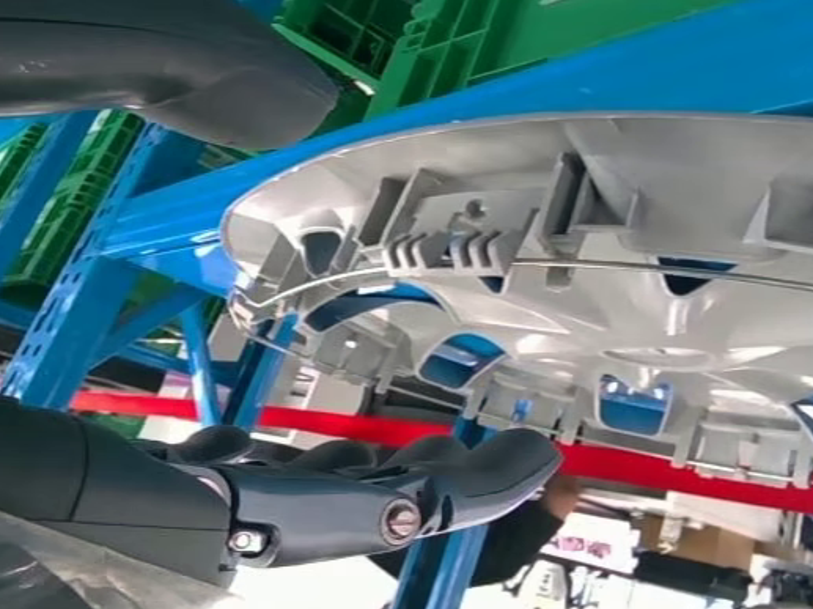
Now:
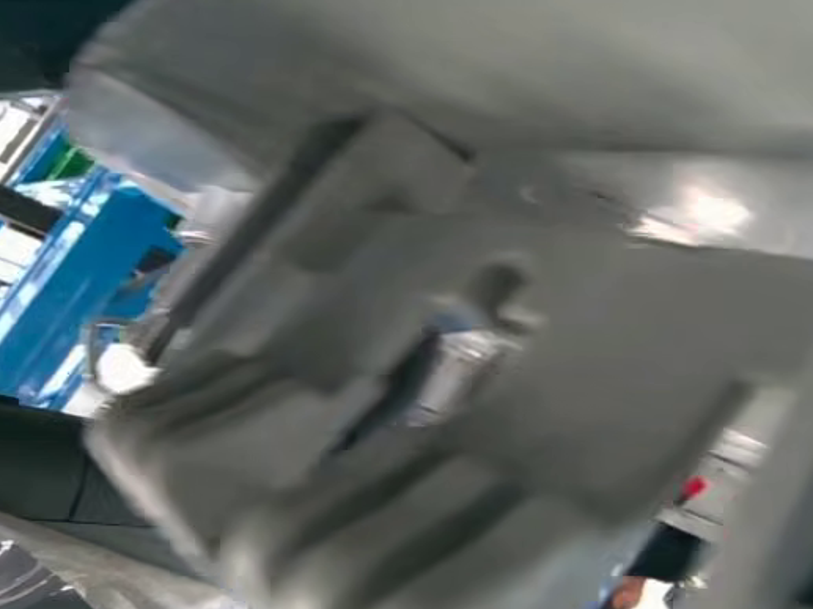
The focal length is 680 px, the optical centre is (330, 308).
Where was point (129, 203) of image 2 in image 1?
[115, 269]
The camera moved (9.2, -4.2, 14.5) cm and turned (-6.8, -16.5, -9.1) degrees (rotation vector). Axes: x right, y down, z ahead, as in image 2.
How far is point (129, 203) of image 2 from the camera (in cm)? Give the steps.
Match in image 1: (115, 269)
Lens distortion: small
Corrected for the turn = (115, 269) rotated by (6.8, 16.5, 9.1) degrees = (330, 173)
Disparity in x = 330 - 129 = 201 px
Pixels from centre = 330 - 330 = 0 px
Depth = (focal length · move right - pixels from centre · move ahead) / disparity = (680 · 9.2 - 0 · 14.5) / 201 = (6256 - 0) / 201 = 6256 / 201 = 31.1 cm
